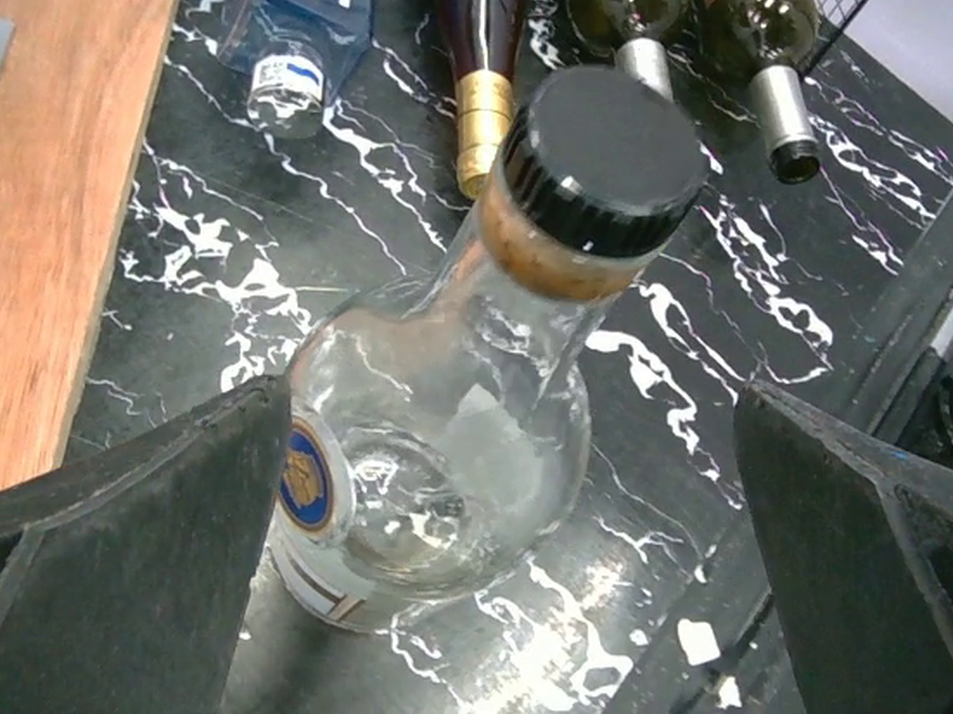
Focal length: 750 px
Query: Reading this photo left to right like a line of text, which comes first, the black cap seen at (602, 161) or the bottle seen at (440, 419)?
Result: The bottle.
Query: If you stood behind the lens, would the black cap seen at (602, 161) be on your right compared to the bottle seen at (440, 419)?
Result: Yes.
